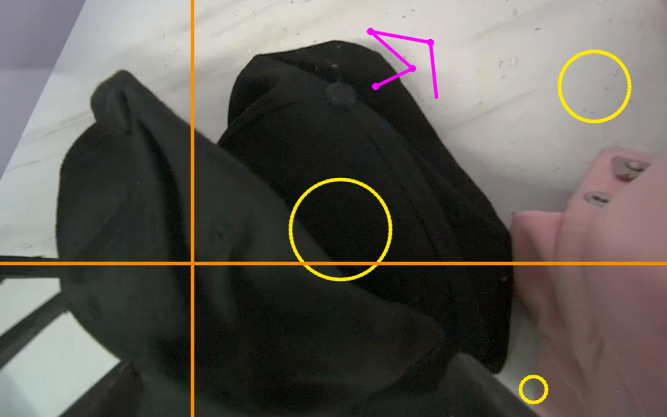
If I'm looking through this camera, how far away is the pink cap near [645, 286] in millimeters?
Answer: 115 millimeters
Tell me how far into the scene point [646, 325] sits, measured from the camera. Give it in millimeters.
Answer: 113 millimeters
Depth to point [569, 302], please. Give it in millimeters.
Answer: 146 millimeters
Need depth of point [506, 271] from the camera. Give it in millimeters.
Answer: 176 millimeters
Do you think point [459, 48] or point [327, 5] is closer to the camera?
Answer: point [459, 48]
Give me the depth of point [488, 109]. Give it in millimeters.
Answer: 217 millimeters
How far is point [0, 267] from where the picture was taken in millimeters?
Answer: 176 millimeters
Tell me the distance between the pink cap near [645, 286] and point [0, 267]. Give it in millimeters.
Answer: 297 millimeters
